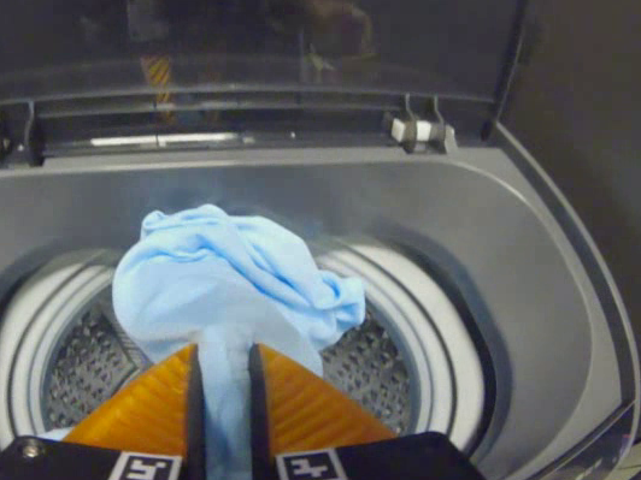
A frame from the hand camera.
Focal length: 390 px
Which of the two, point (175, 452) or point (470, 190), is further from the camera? point (470, 190)
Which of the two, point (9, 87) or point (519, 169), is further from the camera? point (519, 169)
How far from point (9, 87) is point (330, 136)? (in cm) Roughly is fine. 18 centimeters
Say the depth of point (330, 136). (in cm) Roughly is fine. 21 centimeters
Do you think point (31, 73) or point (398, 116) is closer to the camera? point (31, 73)
